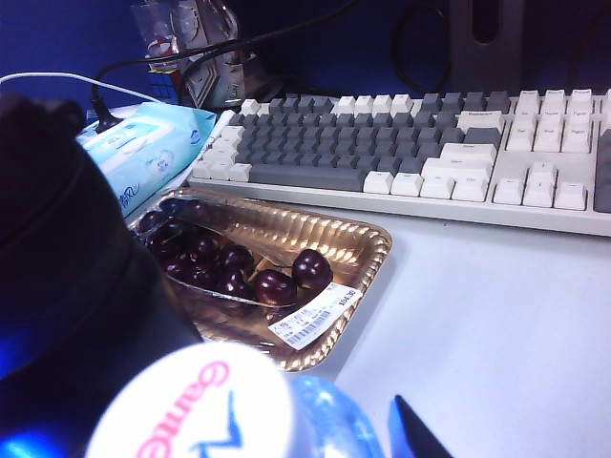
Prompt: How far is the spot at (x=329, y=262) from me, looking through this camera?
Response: 341 mm

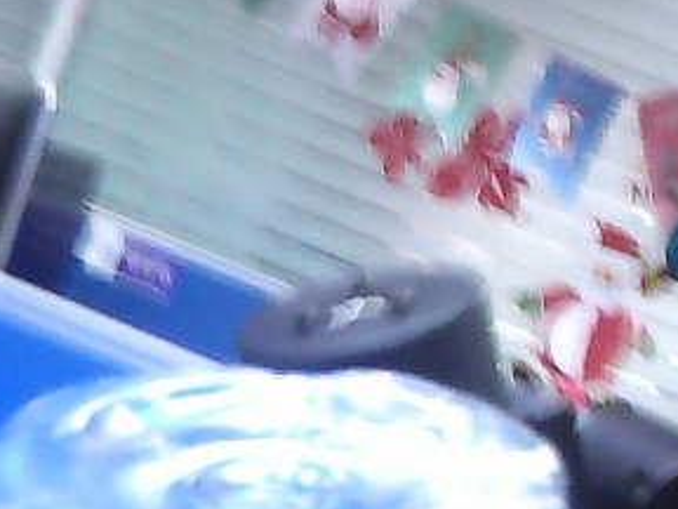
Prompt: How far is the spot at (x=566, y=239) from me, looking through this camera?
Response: 1923 mm

